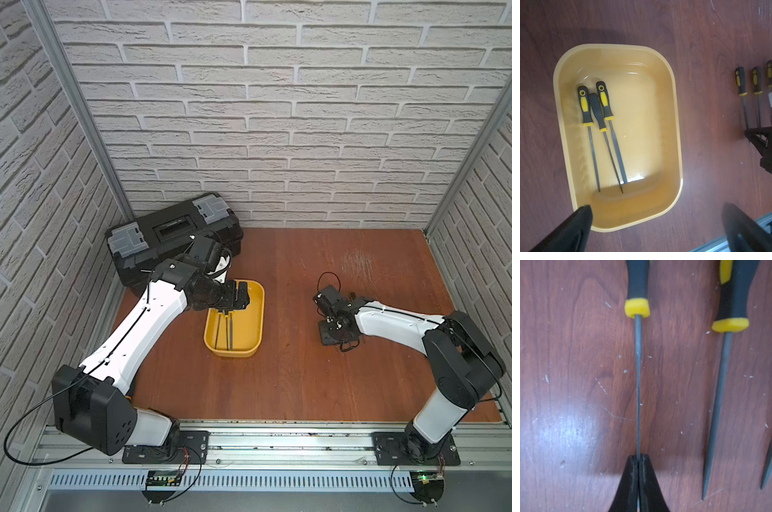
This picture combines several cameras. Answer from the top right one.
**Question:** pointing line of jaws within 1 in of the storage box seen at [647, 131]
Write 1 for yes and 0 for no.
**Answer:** 0

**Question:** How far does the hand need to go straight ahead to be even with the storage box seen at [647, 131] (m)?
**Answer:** 0.186 m.

